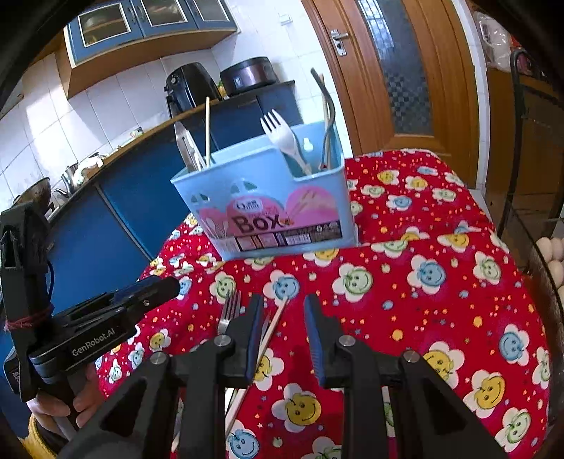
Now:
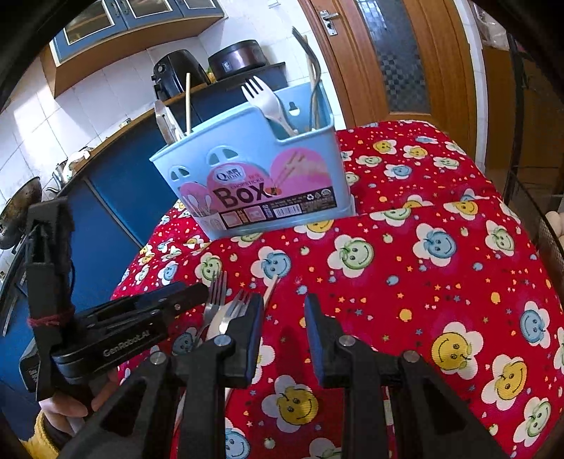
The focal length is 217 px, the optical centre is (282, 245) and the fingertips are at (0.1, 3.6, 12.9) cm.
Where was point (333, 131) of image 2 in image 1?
[343, 168]
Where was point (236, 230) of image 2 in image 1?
[249, 253]
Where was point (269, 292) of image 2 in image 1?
[280, 312]
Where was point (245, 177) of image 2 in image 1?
[262, 208]
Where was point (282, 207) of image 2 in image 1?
[293, 235]
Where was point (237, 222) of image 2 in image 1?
[251, 246]
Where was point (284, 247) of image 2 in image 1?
[294, 272]
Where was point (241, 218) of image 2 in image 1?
[256, 243]
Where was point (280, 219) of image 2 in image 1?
[291, 246]
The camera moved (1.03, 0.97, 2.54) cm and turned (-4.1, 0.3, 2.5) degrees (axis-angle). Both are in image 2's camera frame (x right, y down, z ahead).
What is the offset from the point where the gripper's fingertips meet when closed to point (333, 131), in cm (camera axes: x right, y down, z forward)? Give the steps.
In image 1: (343, 168)
Lens distortion: too large to triangulate
Depth ~ 15.4 cm
Right of the camera ~ 4.1 cm
Down from the camera ~ -9.2 cm
From the fingertips = (right, down, depth) - fingertips = (4.1, -9.2, 15.4) - (0.1, 3.6, 12.9) = (4.0, -12.8, 2.5) cm
Would closing now pinch that exact spot? no
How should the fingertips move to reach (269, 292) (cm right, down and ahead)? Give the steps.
In image 1: (280, 312)
Lens distortion: small
Without the rotation = (280, 312) rotated by (4.1, -0.3, -2.5) degrees = (281, 295)
Parallax in x = 281 - 269 = 12 px
Pixels from centre = 281 - 282 = -1 px
Depth = (focal length * move right - pixels from centre * move ahead) / parallax = (217 * 1.03 - (-1) * 2.54) / 12 = (223.51 - (-2.54)) / 12 = 226.05 / 12 = 18.8 cm
Right of the camera = (x - centre x) * depth / focal length = (269 - 282) * 18.8 / 217 = -1.1 cm
Down from the camera = (y - centre y) * depth / focal length = (292 - 245) * 18.8 / 217 = 4.1 cm
From the fingertips = (right, down, depth) - fingertips = (-1.1, 4.1, 18.8) - (0.1, 3.6, 12.9) = (-1.2, 0.5, 5.9) cm
Would closing now pinch that exact spot? no
